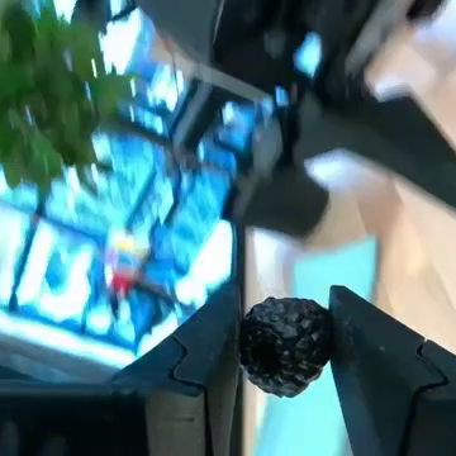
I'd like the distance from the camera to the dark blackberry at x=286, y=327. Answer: 9.4 cm
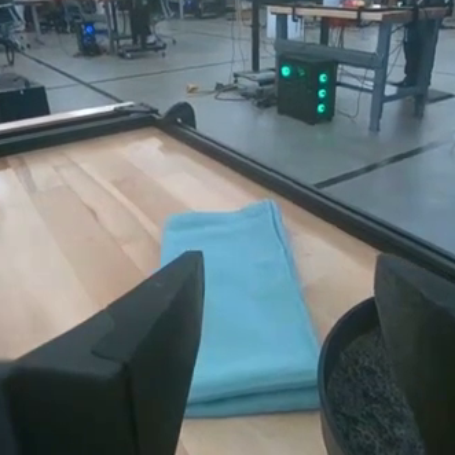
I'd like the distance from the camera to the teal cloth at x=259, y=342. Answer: 30.3 cm
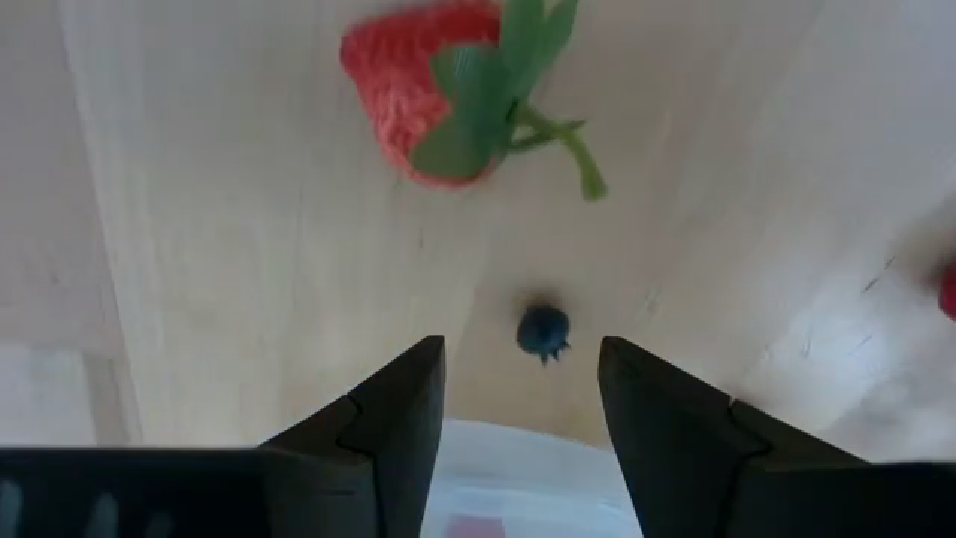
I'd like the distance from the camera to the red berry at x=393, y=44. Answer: 7.7 cm
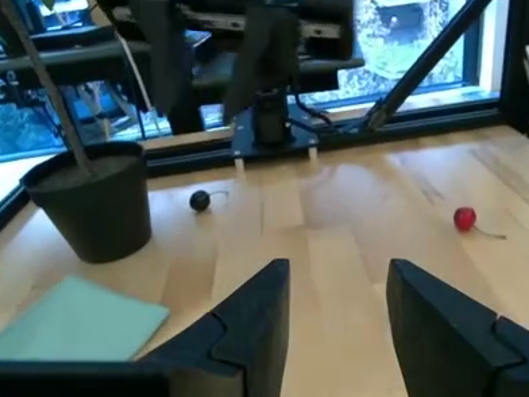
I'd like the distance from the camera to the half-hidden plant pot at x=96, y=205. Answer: 42.1 cm
